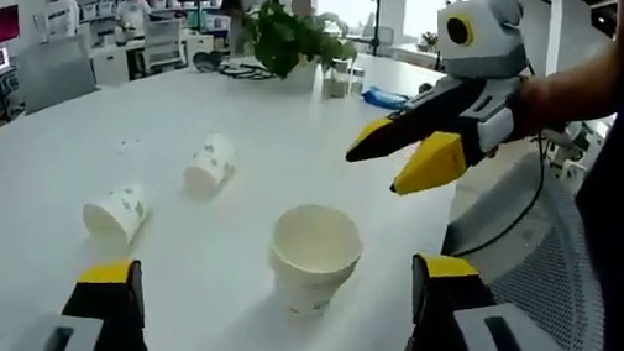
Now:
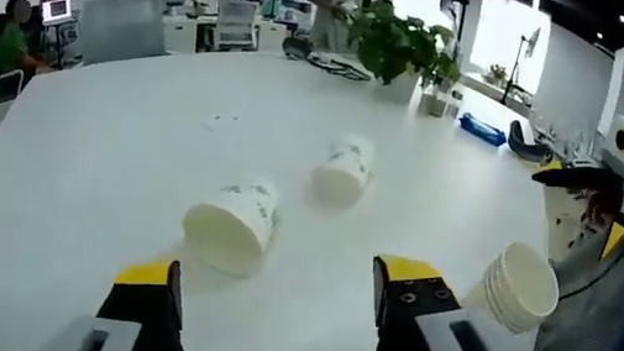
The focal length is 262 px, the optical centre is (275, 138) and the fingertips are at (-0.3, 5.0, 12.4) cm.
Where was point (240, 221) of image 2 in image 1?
[108, 213]
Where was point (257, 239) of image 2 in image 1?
[120, 222]
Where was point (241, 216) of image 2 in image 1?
[109, 209]
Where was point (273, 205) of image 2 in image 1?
[137, 200]
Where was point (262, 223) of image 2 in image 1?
[126, 213]
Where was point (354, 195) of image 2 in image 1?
[213, 185]
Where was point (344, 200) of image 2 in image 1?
[207, 192]
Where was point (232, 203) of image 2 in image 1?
[104, 201]
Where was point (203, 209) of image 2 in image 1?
[88, 208]
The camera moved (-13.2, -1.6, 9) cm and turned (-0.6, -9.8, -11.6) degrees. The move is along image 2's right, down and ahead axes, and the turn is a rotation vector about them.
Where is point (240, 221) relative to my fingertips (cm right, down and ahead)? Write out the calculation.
Same point in image 1: (108, 213)
Lens distortion: too large to triangulate
Depth by eye ≈ 18.3 cm
Right of the camera ≈ -2.6 cm
Down from the camera ≈ 6.1 cm
Offset = (right, down, depth) − fingertips = (-2.6, 6.1, 18.3) − (-0.3, 5.0, 12.4) = (-2.3, 1.1, 5.9) cm
Between the fingers? no
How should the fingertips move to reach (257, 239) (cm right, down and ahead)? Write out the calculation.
Same point in image 1: (120, 222)
Lens distortion: too large to triangulate
Depth by eye ≈ 18.4 cm
Right of the camera ≈ -1.3 cm
Down from the camera ≈ 7.5 cm
Offset = (right, down, depth) − fingertips = (-1.3, 7.5, 18.4) − (-0.3, 5.0, 12.4) = (-1.0, 2.5, 6.0) cm
Between the fingers? no
